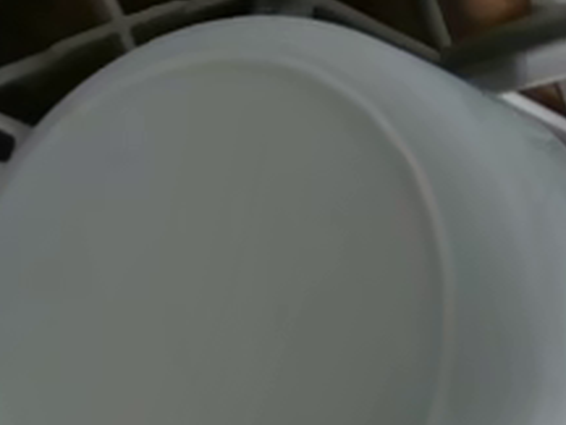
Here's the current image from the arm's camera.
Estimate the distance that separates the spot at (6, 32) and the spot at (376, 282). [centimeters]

Close to 11.8 cm.

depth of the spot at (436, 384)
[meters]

The camera is 0.106 m from the spot at (436, 384).

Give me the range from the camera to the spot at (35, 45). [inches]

Roughly 7.6 in from the viewpoint.

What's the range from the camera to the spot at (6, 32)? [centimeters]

Maybe 19.0 cm.

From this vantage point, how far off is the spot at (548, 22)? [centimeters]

It's 17.1 cm away.

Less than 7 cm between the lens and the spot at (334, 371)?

Nope

